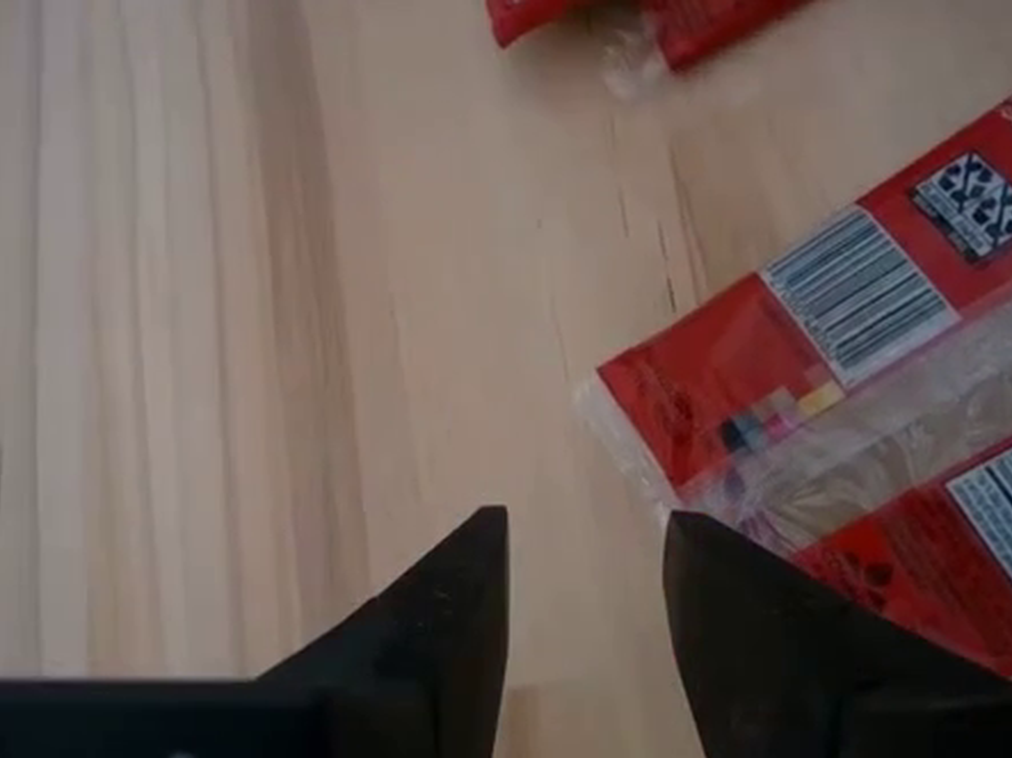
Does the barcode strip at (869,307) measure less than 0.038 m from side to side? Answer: Yes
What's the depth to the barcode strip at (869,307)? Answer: 15.8 cm
